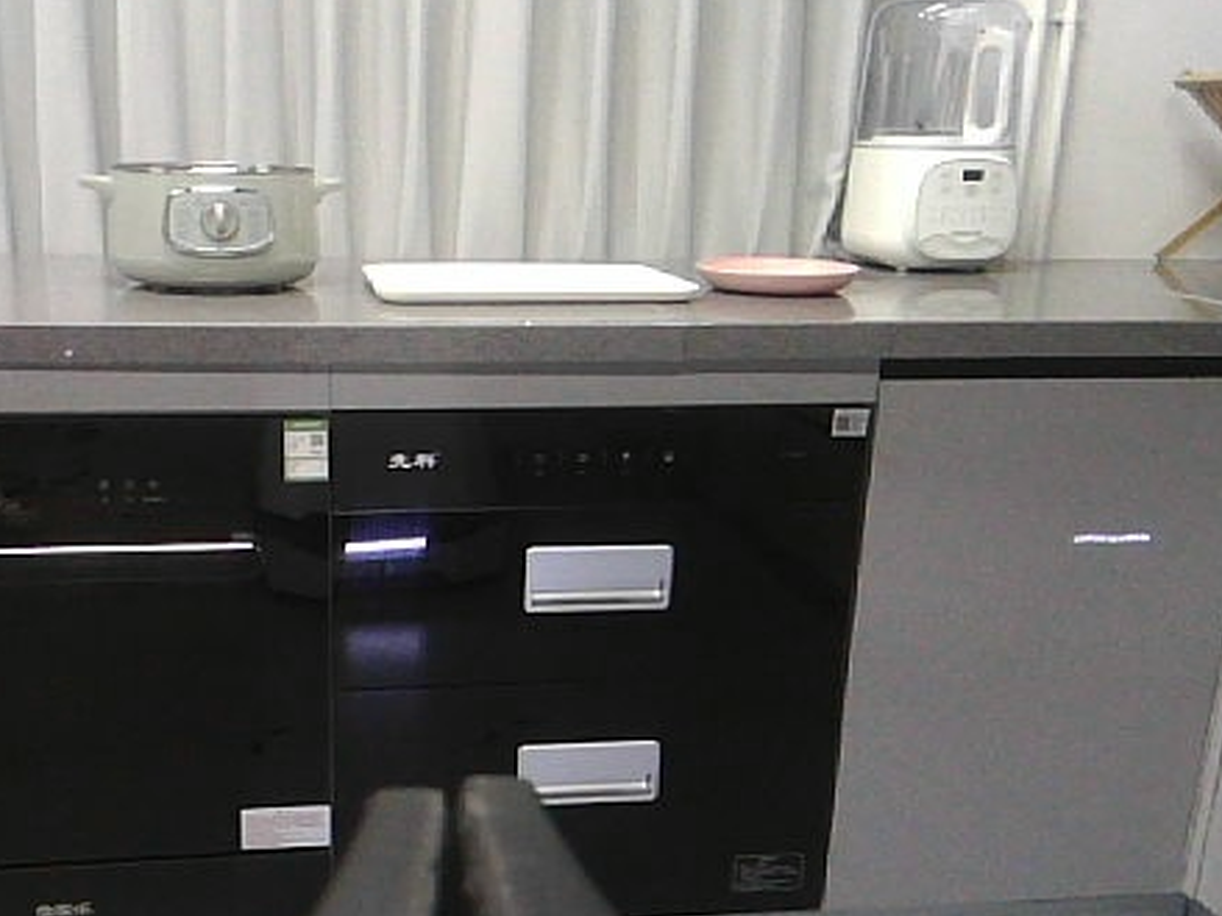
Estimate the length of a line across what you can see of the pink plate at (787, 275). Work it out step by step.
Real size ≈ 16.9 cm
Edges: (705, 275), (850, 275)
Apparent size = 850 - 705 = 145 px
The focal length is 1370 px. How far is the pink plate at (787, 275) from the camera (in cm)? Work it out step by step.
Depth = focal length · real size / apparent size = 1370 · 16.9 / 145 = 159.7 cm
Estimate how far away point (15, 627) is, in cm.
142.8
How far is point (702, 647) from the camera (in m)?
1.550
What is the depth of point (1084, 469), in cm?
153.4
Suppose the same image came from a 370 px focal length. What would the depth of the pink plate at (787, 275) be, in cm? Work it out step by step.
Depth = focal length · real size / apparent size = 370 · 16.9 / 145 = 43.1 cm
